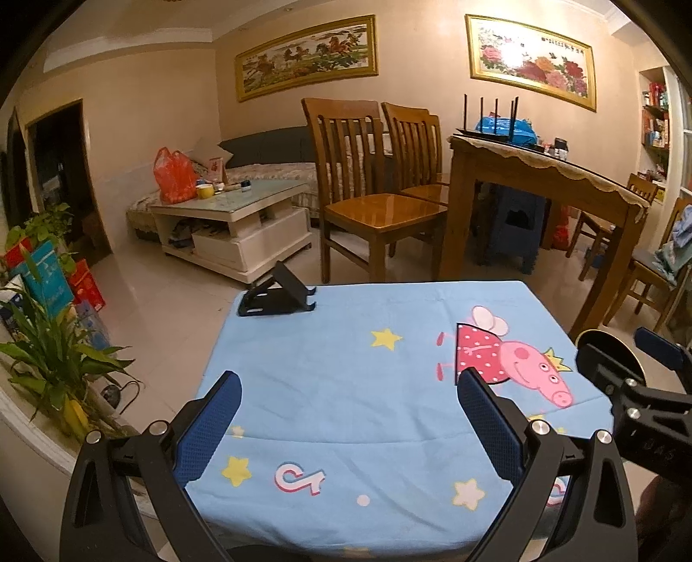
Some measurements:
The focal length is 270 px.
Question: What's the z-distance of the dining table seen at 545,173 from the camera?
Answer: 25.3in.

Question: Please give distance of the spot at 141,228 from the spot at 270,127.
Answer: 73.5in.

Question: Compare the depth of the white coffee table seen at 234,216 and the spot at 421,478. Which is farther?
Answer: The white coffee table seen at 234,216.

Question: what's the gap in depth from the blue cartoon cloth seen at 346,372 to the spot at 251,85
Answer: 76.8in.

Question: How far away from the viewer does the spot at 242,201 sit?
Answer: 48.6in.

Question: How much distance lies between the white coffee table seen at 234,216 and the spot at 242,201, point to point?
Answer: 5.8in.

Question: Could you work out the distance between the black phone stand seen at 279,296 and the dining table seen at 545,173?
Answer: 36.2in.

